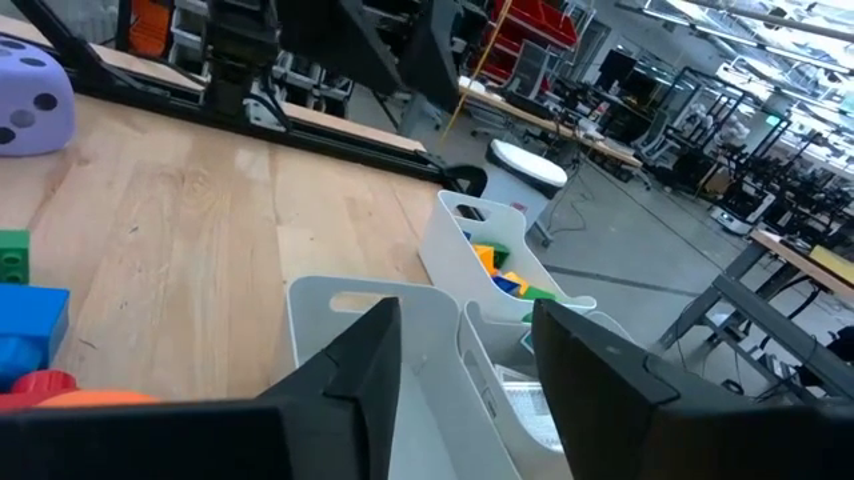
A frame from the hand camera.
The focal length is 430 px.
[request] To extend this photo's scene beyond the green block near (14, 238), continuing away from the gripper, should I add canvas on the left or right edge?
1. left
2. right
[reply] 1
[request] Were the photo reflected across its vertical midline, where would the green block near (14, 238) end up, right or left?
1. right
2. left
[reply] 1
